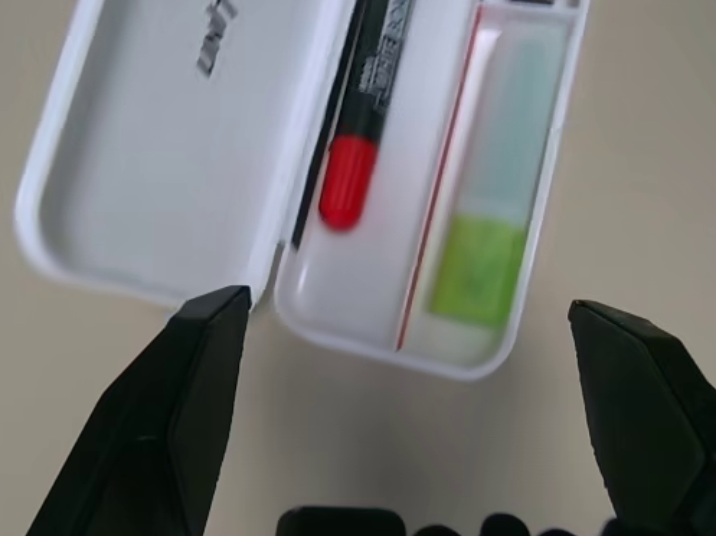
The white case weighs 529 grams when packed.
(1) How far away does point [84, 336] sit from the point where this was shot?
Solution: 23.2 centimetres
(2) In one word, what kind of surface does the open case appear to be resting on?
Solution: Table
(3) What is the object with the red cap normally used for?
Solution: Writing or drawing
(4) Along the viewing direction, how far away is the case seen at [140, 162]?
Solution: 16.5 centimetres
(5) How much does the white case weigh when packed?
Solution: The white case weighs 529 grams when packed.
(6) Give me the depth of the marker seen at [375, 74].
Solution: 21.3 centimetres
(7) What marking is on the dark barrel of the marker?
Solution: White printed lettering
